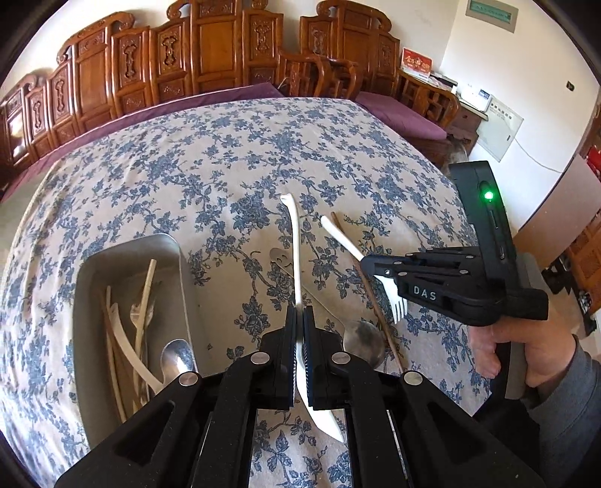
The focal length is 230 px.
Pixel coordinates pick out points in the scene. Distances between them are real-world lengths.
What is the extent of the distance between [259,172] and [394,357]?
0.305 meters

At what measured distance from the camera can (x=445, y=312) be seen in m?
0.128

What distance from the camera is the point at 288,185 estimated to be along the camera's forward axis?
12.60 inches

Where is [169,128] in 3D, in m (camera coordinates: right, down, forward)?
(-0.302, -0.296, 0.414)

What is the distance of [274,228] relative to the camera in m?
0.271

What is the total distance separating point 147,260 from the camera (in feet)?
0.648

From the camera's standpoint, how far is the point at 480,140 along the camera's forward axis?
116.8 cm

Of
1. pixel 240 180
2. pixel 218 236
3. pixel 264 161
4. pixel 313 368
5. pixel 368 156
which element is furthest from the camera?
pixel 368 156

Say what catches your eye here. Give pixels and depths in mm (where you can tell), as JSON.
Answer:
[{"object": "grey metal tray", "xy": [184, 270], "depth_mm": 181}, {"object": "fork", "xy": [344, 240], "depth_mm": 254}, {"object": "metal spoon", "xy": [362, 341], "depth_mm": 202}, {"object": "brown chopstick", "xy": [375, 300], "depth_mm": 229}, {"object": "long white plastic utensil", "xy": [296, 254]}]

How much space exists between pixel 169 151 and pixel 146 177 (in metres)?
0.084

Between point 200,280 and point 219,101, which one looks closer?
point 200,280

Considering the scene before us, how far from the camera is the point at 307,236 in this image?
0.885 ft

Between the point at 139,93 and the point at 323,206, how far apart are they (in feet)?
3.991

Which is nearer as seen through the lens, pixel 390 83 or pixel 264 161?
pixel 264 161

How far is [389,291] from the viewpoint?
0.218 m

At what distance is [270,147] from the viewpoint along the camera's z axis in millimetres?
378

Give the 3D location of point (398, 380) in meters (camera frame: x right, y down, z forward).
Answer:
(0.035, 0.044, 0.068)

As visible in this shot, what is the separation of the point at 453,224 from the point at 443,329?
0.197 meters
